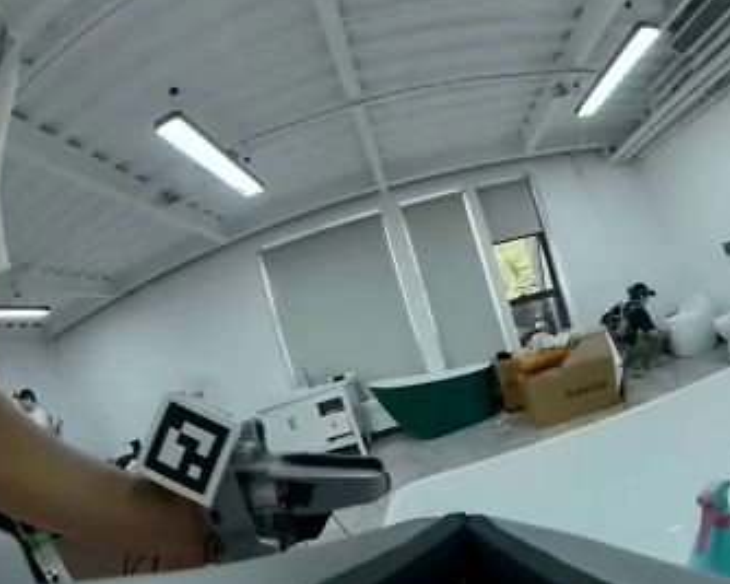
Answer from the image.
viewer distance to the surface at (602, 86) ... 205 centimetres
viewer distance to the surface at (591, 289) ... 322 centimetres
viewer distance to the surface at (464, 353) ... 353 centimetres
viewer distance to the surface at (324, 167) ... 339 centimetres
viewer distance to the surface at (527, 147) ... 327 centimetres
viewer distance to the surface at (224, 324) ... 415 centimetres
